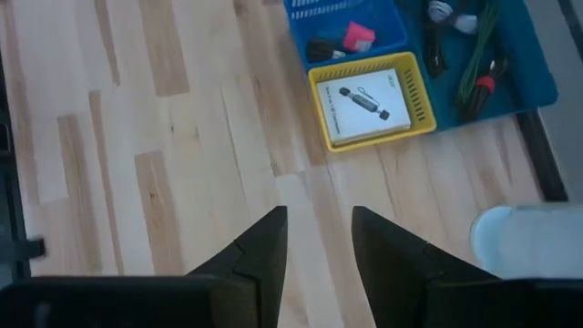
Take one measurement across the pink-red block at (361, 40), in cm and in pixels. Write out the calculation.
Real size ≈ 4.1 cm
Opposite edges: (345, 33), (371, 44)
Apparent size = √((371 − 345)² + (44 − 33)²) = 28 px
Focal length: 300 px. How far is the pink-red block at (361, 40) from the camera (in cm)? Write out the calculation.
Depth = focal length × real size / apparent size = 300 × 4.1 / 28 = 43.9 cm
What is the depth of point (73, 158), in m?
0.387
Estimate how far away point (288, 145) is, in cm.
42.3
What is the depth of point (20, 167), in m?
0.378
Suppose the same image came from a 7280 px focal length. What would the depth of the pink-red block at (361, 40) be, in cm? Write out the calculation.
Depth = focal length × real size / apparent size = 7280 × 4.1 / 28 = 1066.0 cm
